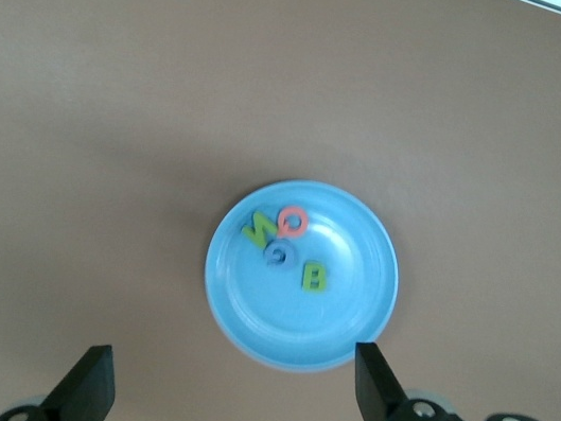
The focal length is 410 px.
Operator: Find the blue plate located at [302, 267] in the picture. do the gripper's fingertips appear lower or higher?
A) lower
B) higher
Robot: A
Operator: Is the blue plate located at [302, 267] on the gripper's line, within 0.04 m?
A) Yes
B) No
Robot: B
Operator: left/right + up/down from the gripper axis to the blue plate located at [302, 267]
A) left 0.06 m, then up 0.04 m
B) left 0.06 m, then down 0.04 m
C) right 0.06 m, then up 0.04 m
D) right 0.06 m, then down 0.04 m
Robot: D
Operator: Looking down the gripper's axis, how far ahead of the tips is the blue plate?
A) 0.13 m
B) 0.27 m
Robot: B
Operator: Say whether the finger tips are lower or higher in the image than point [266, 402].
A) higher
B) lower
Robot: A
